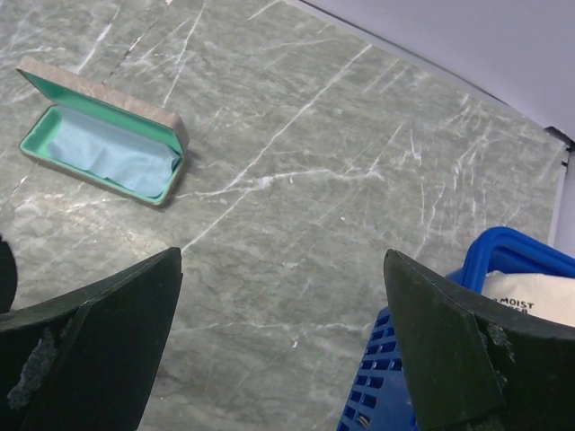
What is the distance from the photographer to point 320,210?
422 mm

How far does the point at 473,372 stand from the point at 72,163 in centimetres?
42.7

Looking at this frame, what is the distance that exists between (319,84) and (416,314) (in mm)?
423

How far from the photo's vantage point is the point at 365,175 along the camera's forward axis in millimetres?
448

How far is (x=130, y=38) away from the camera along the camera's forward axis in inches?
17.78

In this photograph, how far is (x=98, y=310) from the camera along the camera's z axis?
0.087 meters

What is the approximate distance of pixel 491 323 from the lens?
72mm

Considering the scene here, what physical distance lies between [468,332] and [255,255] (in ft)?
1.071

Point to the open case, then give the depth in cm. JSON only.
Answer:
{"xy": [103, 145], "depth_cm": 39.5}

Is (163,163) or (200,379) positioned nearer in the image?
(200,379)

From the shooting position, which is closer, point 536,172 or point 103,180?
point 103,180

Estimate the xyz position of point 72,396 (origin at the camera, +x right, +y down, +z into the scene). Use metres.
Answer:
(-0.049, 0.040, 0.077)

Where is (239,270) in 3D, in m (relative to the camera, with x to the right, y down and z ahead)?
(-0.059, 0.062, 0.385)

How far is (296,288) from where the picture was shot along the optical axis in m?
0.389

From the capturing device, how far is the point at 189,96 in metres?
0.440

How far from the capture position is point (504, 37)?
0.461 meters

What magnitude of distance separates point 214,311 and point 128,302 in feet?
0.913

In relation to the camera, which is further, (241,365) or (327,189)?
(327,189)
